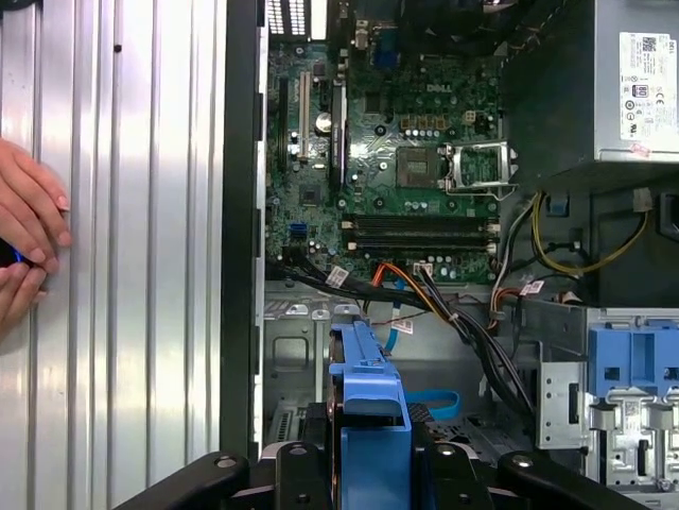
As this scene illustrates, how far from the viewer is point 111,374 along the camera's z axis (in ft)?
1.44

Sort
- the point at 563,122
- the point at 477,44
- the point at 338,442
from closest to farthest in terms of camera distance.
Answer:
the point at 338,442 → the point at 563,122 → the point at 477,44

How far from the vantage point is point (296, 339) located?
1.447 feet

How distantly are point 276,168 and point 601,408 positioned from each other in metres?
0.34

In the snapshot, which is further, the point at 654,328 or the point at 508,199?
the point at 508,199

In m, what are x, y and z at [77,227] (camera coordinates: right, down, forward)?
(-0.271, -0.035, 0.435)

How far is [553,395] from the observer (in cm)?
29.1

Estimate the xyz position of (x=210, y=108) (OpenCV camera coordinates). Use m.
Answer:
(-0.135, -0.161, 0.444)

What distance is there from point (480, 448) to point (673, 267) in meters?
0.23

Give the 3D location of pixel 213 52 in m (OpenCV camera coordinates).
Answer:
(-0.132, -0.222, 0.445)

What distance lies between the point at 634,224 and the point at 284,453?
406mm

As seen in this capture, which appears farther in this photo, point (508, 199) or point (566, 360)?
point (508, 199)

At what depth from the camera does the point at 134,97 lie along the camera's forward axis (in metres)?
0.44

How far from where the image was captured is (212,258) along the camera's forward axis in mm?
442

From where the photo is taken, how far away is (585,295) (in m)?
0.43

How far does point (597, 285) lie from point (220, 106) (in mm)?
438

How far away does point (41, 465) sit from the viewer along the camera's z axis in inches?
16.91

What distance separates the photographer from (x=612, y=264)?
0.41 metres

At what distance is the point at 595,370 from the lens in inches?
11.19

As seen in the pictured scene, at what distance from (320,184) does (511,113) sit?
208 millimetres

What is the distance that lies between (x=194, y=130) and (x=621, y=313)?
1.375ft

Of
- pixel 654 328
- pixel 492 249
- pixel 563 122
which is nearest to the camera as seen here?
pixel 654 328

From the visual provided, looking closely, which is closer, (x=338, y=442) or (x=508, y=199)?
(x=338, y=442)
